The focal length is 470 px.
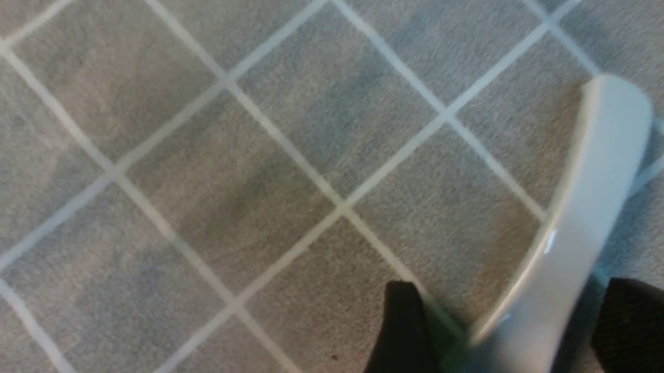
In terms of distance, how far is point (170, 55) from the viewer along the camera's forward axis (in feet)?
0.431

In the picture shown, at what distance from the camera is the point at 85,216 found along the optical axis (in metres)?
0.125

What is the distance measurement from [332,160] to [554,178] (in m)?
0.061

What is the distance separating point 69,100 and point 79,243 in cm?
3.9

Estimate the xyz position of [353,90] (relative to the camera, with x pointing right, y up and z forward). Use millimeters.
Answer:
(3, 29, 132)

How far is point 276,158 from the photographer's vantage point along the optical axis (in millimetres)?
129

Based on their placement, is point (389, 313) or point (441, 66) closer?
point (389, 313)

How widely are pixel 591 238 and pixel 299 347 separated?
3.21 inches

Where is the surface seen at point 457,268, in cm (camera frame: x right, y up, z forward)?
(3.1, -2.0, 12.7)

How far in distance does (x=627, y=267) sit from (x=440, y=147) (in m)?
0.058

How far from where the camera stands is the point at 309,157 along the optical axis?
0.130m

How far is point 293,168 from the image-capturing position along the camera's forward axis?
12.9 centimetres

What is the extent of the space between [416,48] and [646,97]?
0.064 m

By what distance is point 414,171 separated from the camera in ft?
0.427

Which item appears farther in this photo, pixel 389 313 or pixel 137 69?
pixel 137 69

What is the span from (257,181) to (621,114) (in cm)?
10.0

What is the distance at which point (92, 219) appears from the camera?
12.5 cm

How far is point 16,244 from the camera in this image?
0.123m

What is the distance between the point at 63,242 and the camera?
0.406 feet

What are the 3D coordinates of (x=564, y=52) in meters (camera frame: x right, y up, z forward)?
(0.063, 0.040, 0.134)

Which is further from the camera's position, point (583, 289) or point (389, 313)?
point (583, 289)
